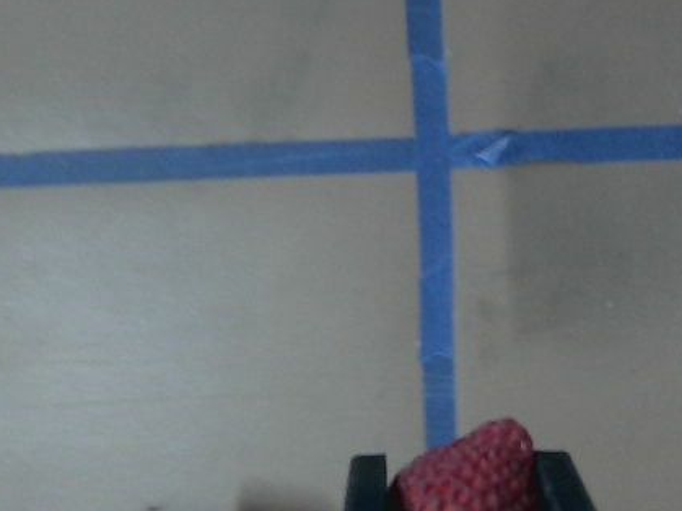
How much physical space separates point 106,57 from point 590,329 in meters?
0.161

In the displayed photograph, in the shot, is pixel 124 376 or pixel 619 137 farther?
pixel 124 376

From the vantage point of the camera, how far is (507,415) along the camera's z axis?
0.233 meters

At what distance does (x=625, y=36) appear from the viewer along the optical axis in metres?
0.204

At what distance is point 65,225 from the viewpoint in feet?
0.750

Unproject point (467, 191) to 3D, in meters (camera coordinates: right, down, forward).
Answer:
(0.037, -0.019, 0.218)

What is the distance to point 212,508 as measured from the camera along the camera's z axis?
248mm

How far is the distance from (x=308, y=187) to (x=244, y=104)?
0.030m

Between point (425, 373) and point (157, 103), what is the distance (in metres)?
0.112

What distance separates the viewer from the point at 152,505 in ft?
0.818

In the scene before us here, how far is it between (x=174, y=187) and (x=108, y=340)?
52mm

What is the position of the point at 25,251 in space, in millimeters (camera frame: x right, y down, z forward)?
(-93, -1, 232)

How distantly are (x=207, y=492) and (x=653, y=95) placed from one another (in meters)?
0.182

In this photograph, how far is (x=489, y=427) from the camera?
156 millimetres

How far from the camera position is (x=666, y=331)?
0.223m

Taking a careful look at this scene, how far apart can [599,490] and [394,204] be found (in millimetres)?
113

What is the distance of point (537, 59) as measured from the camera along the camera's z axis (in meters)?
0.207

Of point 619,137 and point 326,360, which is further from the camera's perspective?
point 326,360

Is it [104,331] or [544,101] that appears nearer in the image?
[544,101]

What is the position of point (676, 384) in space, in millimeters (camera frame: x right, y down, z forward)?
(103, 40, 227)

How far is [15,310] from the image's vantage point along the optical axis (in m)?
0.236
